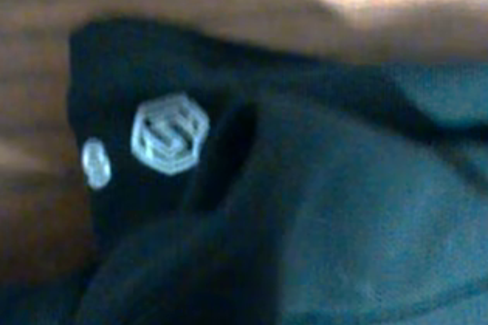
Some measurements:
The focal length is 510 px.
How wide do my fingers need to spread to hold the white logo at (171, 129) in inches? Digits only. 0.6
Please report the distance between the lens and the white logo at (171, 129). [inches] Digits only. 4.5
